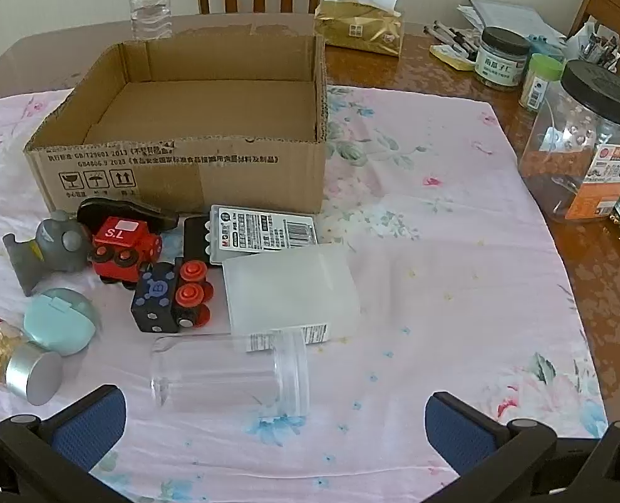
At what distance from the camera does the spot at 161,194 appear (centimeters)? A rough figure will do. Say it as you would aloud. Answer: thirty-seven centimetres
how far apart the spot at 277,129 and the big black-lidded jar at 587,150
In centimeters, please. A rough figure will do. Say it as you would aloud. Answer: thirty centimetres
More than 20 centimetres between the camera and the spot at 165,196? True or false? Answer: true
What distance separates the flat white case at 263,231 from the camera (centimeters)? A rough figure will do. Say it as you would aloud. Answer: thirty-five centimetres
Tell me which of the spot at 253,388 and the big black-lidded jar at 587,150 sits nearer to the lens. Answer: the spot at 253,388
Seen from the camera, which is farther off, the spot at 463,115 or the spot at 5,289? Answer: the spot at 463,115
